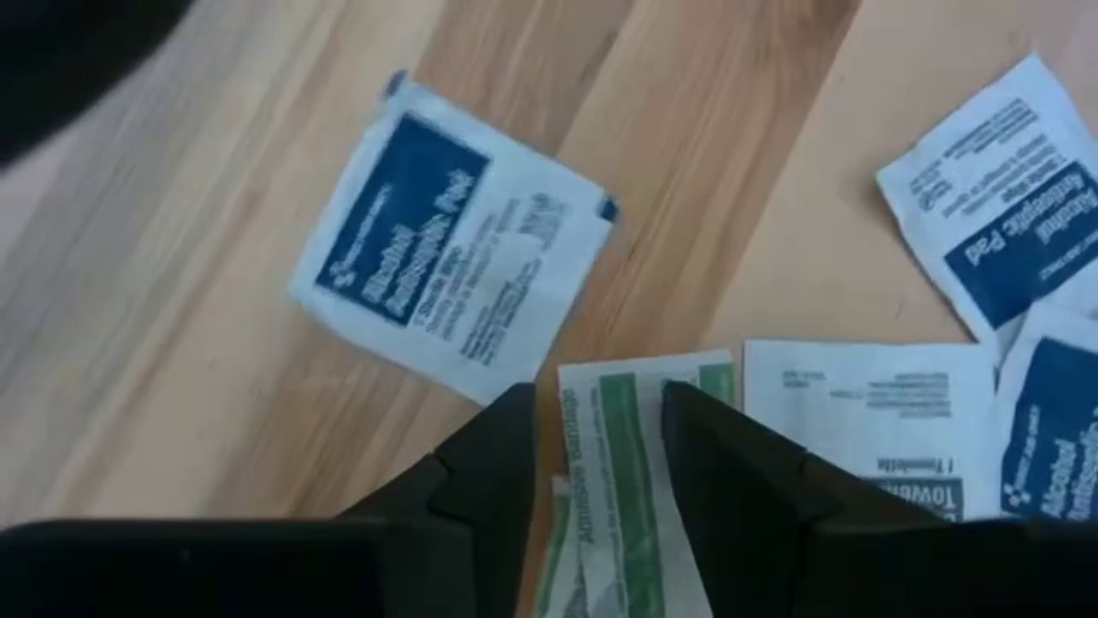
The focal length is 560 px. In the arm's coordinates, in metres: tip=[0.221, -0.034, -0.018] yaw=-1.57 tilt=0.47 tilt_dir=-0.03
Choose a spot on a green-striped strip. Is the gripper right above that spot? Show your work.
Green-striped strip: pixel (627, 450)
Going straight down, the gripper lands at: (604, 411)
Gap right in the picture ≈ 0.005 m
Gap up in the picture ≈ -0.007 m
Picture right, in the arm's axes = (cos(yaw), sin(yaw)) = (cos(-1.57), sin(-1.57)) = (0.001, -1.000)
Picture up, in the arm's axes = (-sin(yaw), cos(yaw)) = (1.000, 0.001)
Move = gap right × picture right + gap up × picture up = 0.005 × (0.001, -1.000) + (-0.007) × (1.000, 0.001) = (-0.007, -0.005) m
Target = tip + move = (0.221, -0.034) + (-0.007, -0.005) = (0.214, -0.039) m
Length of the move = √((-0.007)² + (-0.005)²) = 0.009 m
Lined up (within 0.02 m)? 0.009 < 0.02, so yes
